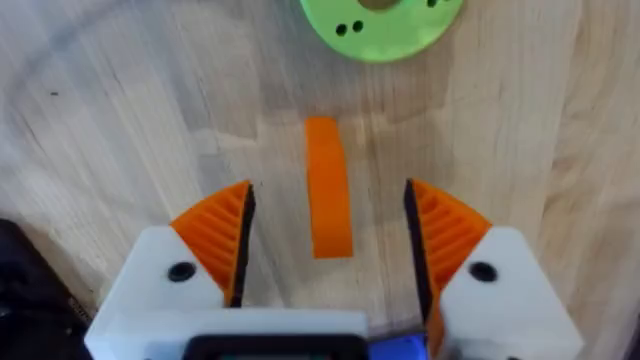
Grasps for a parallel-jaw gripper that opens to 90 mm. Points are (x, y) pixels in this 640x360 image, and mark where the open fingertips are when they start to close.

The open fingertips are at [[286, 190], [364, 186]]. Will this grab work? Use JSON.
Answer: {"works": true}

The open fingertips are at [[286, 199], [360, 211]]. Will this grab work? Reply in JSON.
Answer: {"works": true}

